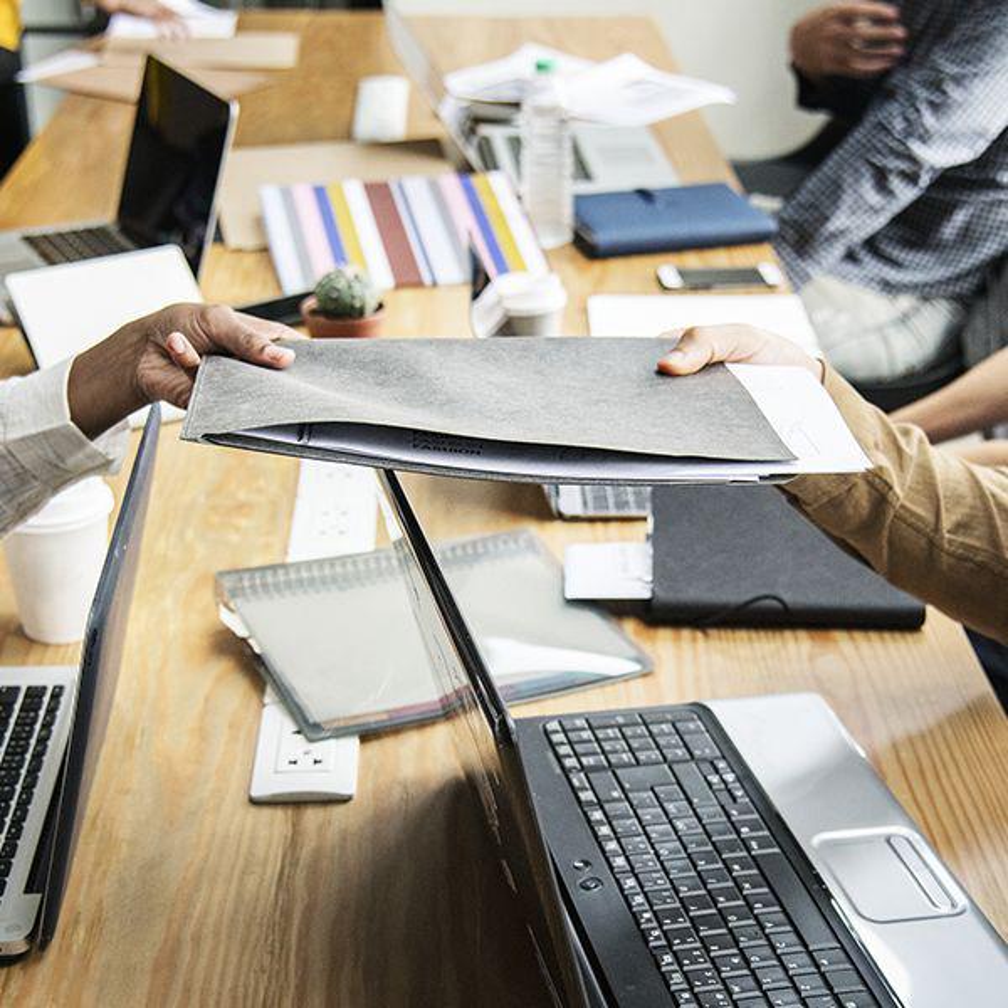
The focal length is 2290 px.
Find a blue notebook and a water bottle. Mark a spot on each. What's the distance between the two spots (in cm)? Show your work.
Blue notebook: pixel (667, 220), depth ≈ 220.3 cm
Water bottle: pixel (546, 158), depth ≈ 216.8 cm
Difference in the image plane ≈ 12.9 cm
Depth difference = 220.3 - 216.8 = 3.5 cm
Total distance = √(difference in the image plane² + depth difference²) = √(12.9² + 3.5²) = 13.4 cm
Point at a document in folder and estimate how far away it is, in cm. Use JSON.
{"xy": [526, 414], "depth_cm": 133.3}
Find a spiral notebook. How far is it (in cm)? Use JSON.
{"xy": [382, 644], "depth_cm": 157.2}
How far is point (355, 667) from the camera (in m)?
1.553
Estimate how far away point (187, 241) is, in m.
2.101
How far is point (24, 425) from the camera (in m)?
1.547
